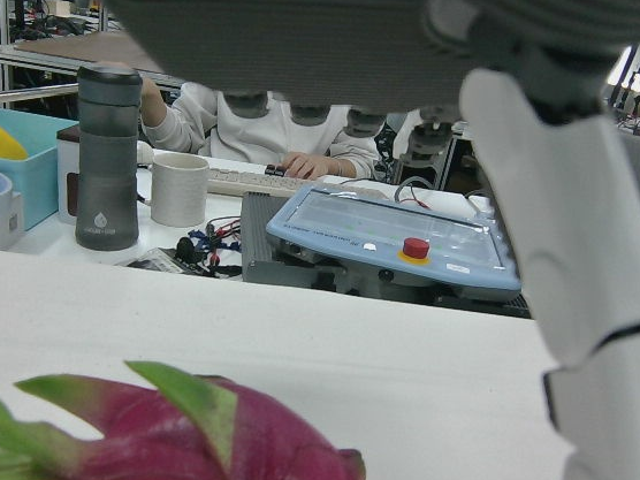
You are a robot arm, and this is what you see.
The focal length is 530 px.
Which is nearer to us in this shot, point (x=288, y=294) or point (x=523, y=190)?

Point (x=523, y=190).

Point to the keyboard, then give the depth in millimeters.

(x=254, y=177), 1026 millimeters

